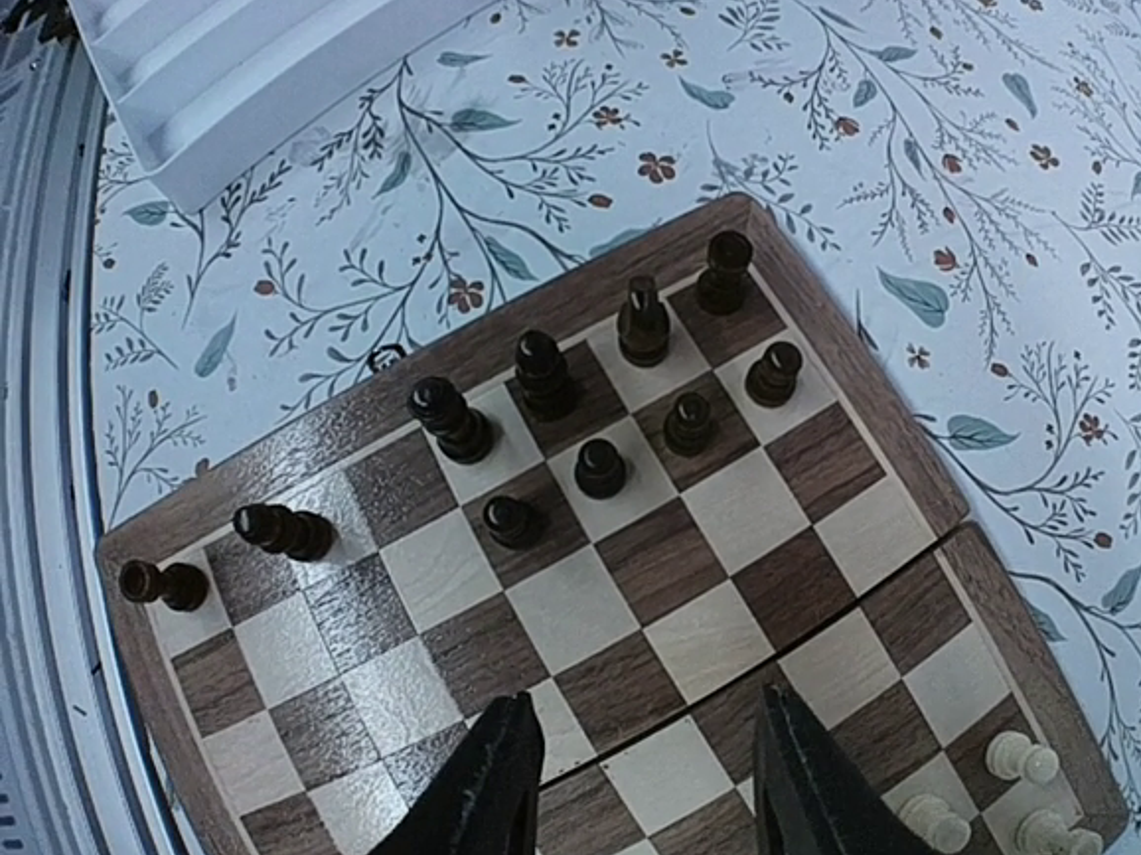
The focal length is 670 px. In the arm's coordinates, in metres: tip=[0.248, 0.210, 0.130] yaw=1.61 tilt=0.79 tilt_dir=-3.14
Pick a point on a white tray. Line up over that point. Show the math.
White tray: pixel (229, 22)
Spot straight below the gripper: (635, 670)
Gap right in the image ≈ -0.205 m
Gap up in the image ≈ 0.289 m
Image right, in the arm's axes = (cos(yaw), sin(yaw)) = (cos(1.61), sin(1.61)) = (-0.039, 0.999)
Image up, in the arm's axes = (-sin(yaw), cos(yaw)) = (-0.999, -0.039)
Move = gap right * image right + gap up * image up = -0.205 * (-0.039, 0.999) + 0.289 * (-0.999, -0.039) = (-0.281, -0.216) m
Goal = tip + move = (0.248, 0.210) + (-0.281, -0.216) = (-0.033, -0.006) m
Distance to move = sqrt((-0.281)^2 + (-0.216)^2) = 0.354 m
Lined up before the move (within 0.02 m)? 0.354 >= 0.02, so no
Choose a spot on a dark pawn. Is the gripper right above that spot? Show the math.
Dark pawn: pixel (182, 585)
Spot straight below the gripper: (635, 670)
Gap right in the image ≈ -0.148 m
Gap up in the image ≈ 0.018 m
Image right, in the arm's axes = (cos(yaw), sin(yaw)) = (cos(1.61), sin(1.61)) = (-0.039, 0.999)
Image up, in the arm's axes = (-sin(yaw), cos(yaw)) = (-0.999, -0.039)
Move = gap right * image right + gap up * image up = -0.148 * (-0.039, 0.999) + 0.018 * (-0.999, -0.039) = (-0.012, -0.149) m
Goal = tip + move = (0.248, 0.210) + (-0.012, -0.149) = (0.236, 0.061) m
Distance to move = sqrt((-0.012)^2 + (-0.149)^2) = 0.149 m
Lined up (within 0.02 m)? 0.149 >= 0.02, so no
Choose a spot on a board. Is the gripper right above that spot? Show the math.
Board: pixel (308, 698)
Spot straight below the gripper: (635, 670)
Gap right in the image ≈ -0.104 m
Gap up in the image ≈ -0.014 m
Image right, in the arm's axes = (cos(yaw), sin(yaw)) = (cos(1.61), sin(1.61)) = (-0.039, 0.999)
Image up, in the arm's axes = (-sin(yaw), cos(yaw)) = (-0.999, -0.039)
Move = gap right * image right + gap up * image up = -0.104 * (-0.039, 0.999) + (-0.014) * (-0.999, -0.039) = (0.018, -0.103) m
Goal = tip + move = (0.248, 0.210) + (0.018, -0.103) = (0.266, 0.107) m
Distance to move = sqrt(0.018^2 + (-0.103)^2) = 0.105 m
Lined up (within 0.02 m)? 0.105 >= 0.02, so no
